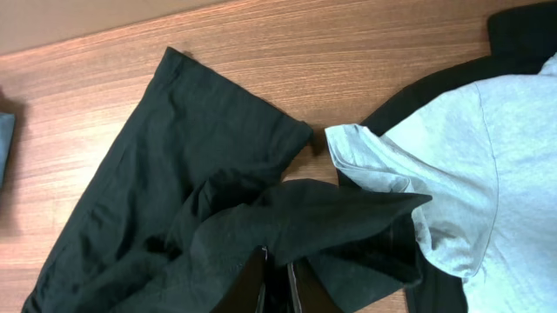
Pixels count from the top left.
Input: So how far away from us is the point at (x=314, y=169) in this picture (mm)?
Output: 357 mm.
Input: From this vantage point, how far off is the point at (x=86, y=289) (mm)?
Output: 383 mm.
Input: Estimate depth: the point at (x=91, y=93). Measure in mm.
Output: 458 mm.
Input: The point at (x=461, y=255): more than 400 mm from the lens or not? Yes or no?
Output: No.
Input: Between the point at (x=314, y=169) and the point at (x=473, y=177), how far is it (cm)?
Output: 17.7 cm.
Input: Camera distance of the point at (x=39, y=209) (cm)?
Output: 44.6 cm.
